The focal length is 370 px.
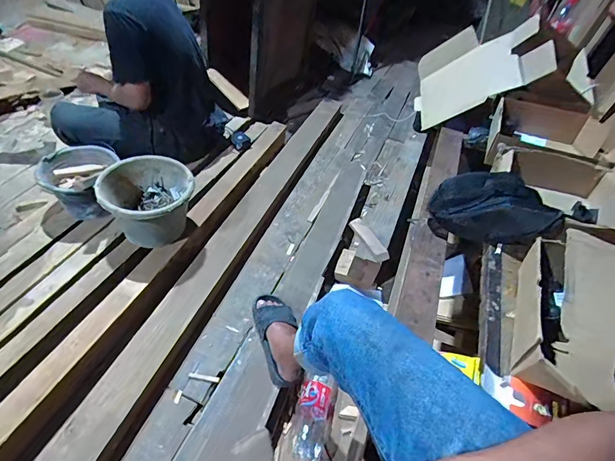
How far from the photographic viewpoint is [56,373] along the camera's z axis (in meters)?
0.97

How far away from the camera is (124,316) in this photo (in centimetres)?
111.8

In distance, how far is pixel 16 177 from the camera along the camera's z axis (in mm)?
1413

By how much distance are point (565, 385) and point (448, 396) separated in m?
0.20

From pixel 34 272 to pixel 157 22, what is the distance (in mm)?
853

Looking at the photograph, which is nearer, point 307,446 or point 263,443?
point 263,443

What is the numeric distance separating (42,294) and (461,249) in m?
1.33

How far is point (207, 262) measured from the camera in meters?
1.31

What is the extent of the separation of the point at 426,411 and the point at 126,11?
1.30 meters

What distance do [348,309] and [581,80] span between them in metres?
1.27

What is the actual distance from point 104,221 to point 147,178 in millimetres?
199

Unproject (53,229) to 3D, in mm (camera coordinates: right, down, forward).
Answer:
(-818, -2, 1204)

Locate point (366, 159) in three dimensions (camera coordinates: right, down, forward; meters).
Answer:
(0.311, -0.373, 1.965)

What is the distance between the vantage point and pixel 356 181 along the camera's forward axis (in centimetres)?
184.0

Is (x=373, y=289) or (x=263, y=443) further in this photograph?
(x=373, y=289)

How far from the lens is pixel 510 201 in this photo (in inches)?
32.43

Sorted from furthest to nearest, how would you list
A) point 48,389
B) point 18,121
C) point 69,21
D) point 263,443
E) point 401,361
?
1. point 69,21
2. point 18,121
3. point 48,389
4. point 401,361
5. point 263,443

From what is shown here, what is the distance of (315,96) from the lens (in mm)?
2392

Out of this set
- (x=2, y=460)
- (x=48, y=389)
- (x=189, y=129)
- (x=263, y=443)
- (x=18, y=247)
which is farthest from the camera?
(x=189, y=129)

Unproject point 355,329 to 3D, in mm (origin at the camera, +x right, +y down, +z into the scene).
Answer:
(70, 144, 544)

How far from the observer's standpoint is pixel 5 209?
1.35 m

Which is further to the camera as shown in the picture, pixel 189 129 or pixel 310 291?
pixel 189 129

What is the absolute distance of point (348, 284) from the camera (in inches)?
52.12
